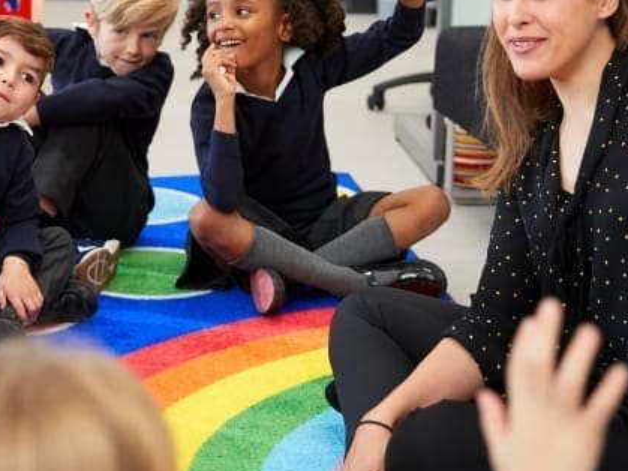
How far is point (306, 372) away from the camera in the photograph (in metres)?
2.61

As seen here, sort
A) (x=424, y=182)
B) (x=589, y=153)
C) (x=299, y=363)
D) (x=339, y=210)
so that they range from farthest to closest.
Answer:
1. (x=424, y=182)
2. (x=339, y=210)
3. (x=299, y=363)
4. (x=589, y=153)

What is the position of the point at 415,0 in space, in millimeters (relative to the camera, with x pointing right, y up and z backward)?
(207, 478, -3081)

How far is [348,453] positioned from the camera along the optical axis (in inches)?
81.4

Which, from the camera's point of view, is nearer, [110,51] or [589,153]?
[589,153]

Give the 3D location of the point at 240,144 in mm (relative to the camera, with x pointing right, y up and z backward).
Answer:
(-146, 180, -2987)

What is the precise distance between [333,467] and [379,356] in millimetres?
177

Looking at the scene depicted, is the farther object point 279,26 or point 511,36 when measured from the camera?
point 279,26

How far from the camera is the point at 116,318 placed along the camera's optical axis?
9.38ft

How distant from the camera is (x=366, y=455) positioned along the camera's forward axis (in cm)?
201

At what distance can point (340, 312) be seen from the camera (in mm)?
2365

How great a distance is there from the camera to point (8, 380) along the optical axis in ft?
2.82

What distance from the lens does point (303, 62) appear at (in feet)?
10.1

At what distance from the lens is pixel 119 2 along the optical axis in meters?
3.11

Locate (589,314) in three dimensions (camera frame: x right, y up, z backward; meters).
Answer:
(0.35, -0.10, -1.98)

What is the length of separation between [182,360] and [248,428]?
319 millimetres

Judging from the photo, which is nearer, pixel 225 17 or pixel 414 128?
pixel 225 17

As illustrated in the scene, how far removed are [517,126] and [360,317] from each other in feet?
1.39

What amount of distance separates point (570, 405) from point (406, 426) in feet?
3.21

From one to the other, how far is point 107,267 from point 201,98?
39cm

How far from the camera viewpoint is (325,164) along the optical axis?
3.19 metres

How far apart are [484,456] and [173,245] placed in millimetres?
1613

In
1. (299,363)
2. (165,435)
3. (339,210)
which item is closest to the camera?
(165,435)
